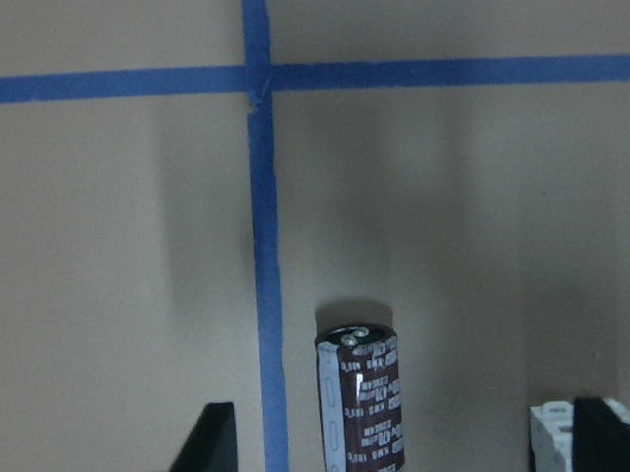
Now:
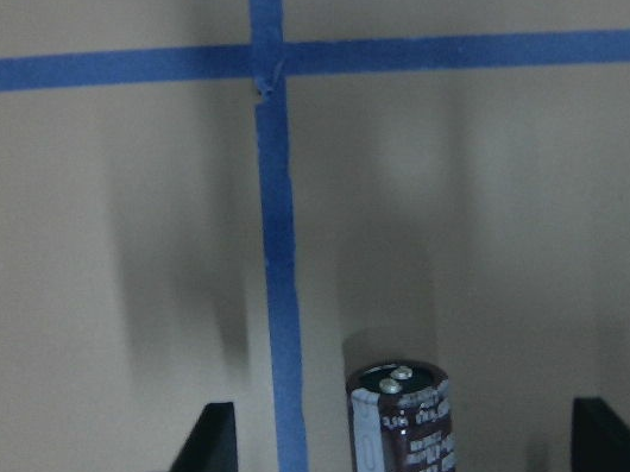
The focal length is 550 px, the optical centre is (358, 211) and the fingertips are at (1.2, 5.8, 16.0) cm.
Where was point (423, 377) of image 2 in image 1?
[377, 334]
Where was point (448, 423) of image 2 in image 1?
[395, 371]
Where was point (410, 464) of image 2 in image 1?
[362, 400]
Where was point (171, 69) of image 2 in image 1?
[180, 85]
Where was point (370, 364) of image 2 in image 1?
[337, 326]
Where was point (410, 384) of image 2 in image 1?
[365, 339]
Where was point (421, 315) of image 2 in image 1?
[379, 286]
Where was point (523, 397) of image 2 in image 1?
[460, 353]
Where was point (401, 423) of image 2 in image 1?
[354, 367]
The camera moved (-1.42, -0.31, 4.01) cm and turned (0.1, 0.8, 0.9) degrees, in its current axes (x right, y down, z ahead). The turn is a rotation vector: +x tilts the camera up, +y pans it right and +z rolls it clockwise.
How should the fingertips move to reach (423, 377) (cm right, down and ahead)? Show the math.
Match in image 1: (377, 334)
Lens distortion: small
With the camera's turn undone = (377, 334) rotated by (-0.1, -0.8, -0.9) degrees = (371, 335)
Disparity in x = 371 - 423 = -52 px
Pixels from centre = 371 - 358 = 13 px
Depth = (focal length * move right - pixels from centre * move ahead) / disparity = (550 * (-1.42) - 13 * 4.01) / (-52) = (-781 - 52.13) / (-52) = -833.13 / (-52) = 16.0 cm
Right of the camera = (x - centre x) * depth / focal length = (423 - 358) * 16.0 / 550 = 1.9 cm
Down from the camera = (y - centre y) * depth / focal length = (377 - 211) * 16.0 / 550 = 4.8 cm
Offset = (right, down, depth) - fingertips = (1.9, 4.8, 16.0) - (1.2, 5.8, 16.0) = (0.7, -1.0, 0.0) cm
Would closing now pinch that exact spot? maybe
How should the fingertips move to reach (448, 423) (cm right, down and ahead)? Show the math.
Match in image 1: (395, 371)
Lens distortion: small
With the camera's turn undone = (395, 371) rotated by (-0.1, -0.8, -0.9) degrees = (390, 371)
Disparity in x = 390 - 448 = -58 px
Pixels from centre = 390 - 358 = 32 px
Depth = (focal length * move right - pixels from centre * move ahead) / disparity = (550 * (-1.42) - 32 * 4.01) / (-58) = (-781 - 128.32) / (-58) = -909.32 / (-58) = 15.7 cm
Right of the camera = (x - centre x) * depth / focal length = (448 - 358) * 15.7 / 550 = 2.6 cm
Down from the camera = (y - centre y) * depth / focal length = (423 - 211) * 15.7 / 550 = 6.1 cm
Offset = (right, down, depth) - fingertips = (2.6, 6.1, 15.7) - (1.2, 5.8, 16.0) = (1.4, 0.3, -0.3) cm
Would closing now pinch that exact spot? yes
